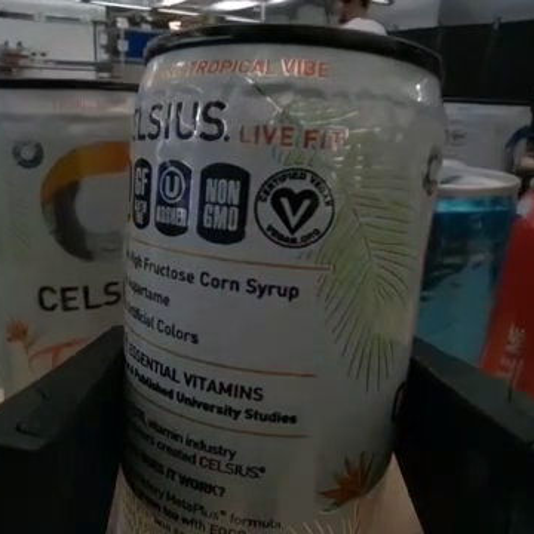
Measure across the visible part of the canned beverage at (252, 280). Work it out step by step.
True size ≈ 4.8 cm
Edge pixels: (126, 273), (418, 290)
Size in pixels = √((418 - 126)² + (290 - 273)²) = 292 px
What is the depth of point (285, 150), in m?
0.066
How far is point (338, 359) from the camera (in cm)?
7.3
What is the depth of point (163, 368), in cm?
7.6
